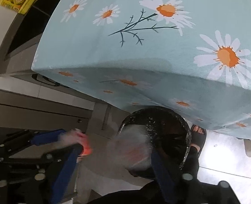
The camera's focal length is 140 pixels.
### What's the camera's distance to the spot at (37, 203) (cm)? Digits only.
4.1

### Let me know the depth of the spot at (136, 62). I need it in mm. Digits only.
120

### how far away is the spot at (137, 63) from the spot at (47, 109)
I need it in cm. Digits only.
84.5

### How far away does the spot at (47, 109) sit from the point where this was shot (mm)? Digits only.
787

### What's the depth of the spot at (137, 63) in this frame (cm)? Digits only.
11.9

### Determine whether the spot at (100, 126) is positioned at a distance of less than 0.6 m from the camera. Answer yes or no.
No.

